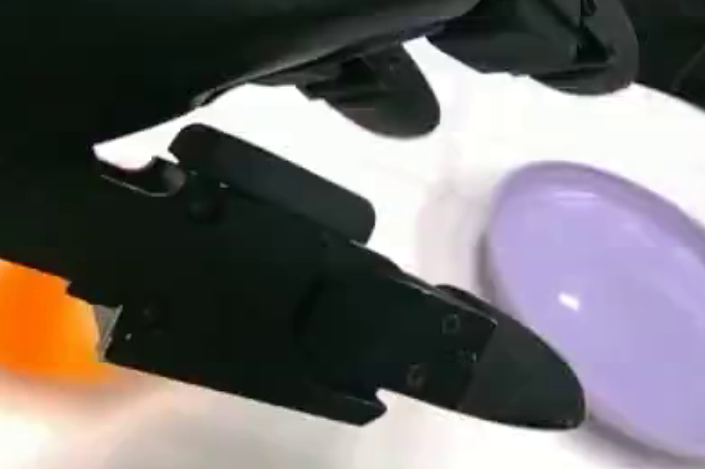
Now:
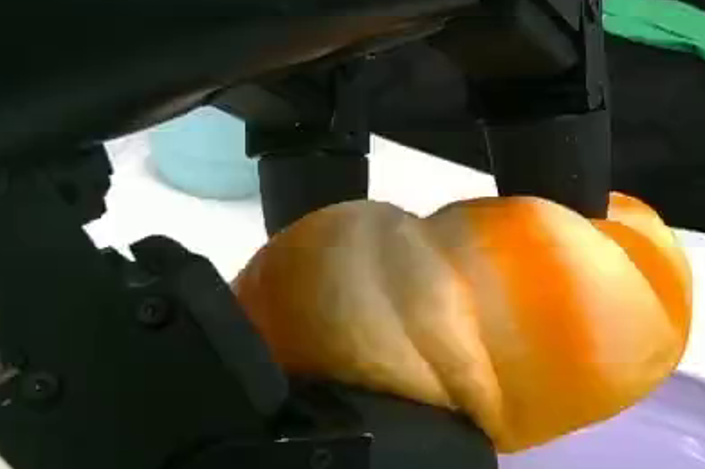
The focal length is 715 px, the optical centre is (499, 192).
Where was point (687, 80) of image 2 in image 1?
out of view
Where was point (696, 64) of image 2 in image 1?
out of view
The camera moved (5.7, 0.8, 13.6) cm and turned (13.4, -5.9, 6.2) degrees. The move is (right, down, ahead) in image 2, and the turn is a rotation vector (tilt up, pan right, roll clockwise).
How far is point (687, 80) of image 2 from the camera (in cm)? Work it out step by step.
In image 1: out of view, so can't triangulate
Depth by eye ≈ 68.1 cm
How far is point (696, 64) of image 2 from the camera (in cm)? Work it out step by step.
In image 1: out of view, so can't triangulate
Depth by eye ≈ 68.3 cm
